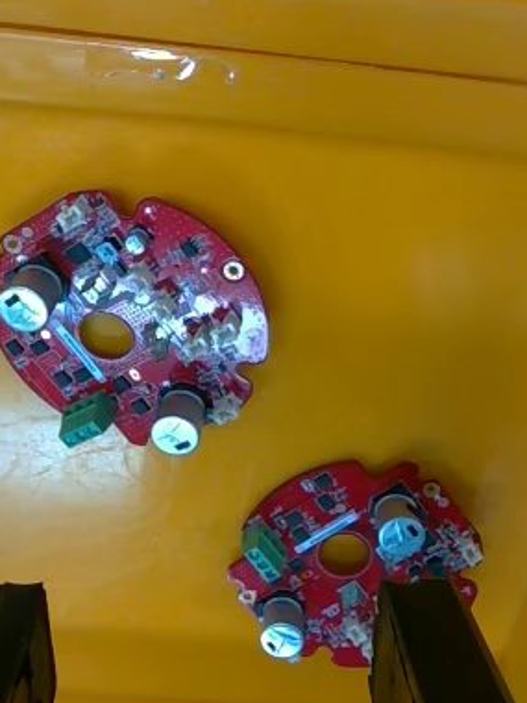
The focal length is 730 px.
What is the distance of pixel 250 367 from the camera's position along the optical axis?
0.252 meters

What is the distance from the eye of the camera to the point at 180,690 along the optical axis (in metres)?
0.333

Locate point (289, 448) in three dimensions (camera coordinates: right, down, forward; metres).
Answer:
(0.009, 0.034, 0.271)

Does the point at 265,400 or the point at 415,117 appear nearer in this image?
the point at 415,117

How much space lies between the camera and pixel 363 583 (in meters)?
0.292

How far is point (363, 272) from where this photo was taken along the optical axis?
0.778 ft

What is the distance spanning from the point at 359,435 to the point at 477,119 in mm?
142

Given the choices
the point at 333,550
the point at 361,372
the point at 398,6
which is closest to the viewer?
the point at 398,6

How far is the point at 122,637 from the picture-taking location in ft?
1.035

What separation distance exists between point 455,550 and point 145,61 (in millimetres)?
216

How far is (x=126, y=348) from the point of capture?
24.0 cm

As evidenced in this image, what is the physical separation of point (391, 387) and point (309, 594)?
0.092m

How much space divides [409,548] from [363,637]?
0.169 ft

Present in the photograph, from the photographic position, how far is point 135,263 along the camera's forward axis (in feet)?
0.722

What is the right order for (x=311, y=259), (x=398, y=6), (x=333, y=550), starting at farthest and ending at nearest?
1. (x=333, y=550)
2. (x=311, y=259)
3. (x=398, y=6)

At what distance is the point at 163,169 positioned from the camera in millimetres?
216

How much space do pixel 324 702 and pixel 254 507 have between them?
0.370 ft

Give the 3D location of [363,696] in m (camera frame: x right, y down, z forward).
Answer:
(0.043, 0.149, 0.338)

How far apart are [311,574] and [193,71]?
208mm

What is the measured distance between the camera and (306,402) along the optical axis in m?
0.261

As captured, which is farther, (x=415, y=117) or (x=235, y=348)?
(x=235, y=348)

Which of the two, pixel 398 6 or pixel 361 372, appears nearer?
pixel 398 6

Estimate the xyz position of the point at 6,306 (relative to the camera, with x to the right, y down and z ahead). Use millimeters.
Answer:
(-76, -13, 212)
